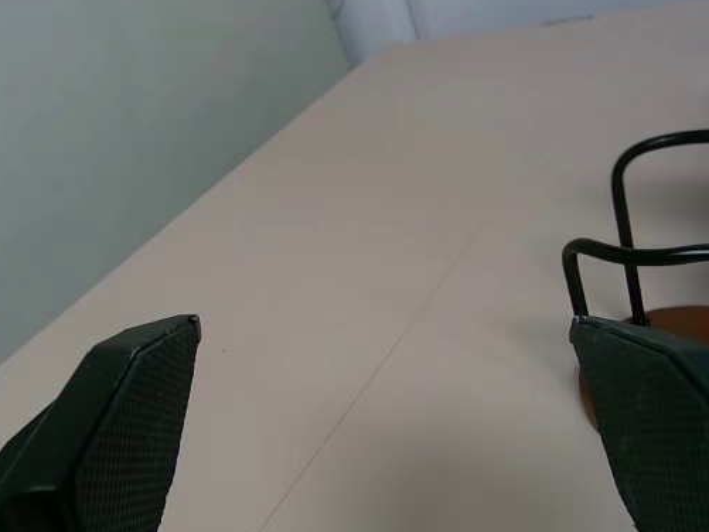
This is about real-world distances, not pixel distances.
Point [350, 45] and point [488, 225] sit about 67.2 centimetres from each other.
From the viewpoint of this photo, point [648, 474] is 8.0 centimetres away.
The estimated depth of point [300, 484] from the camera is 29.9 centimetres.
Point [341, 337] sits 38.7 centimetres from the camera.
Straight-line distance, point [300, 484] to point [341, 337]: 11.4 centimetres.
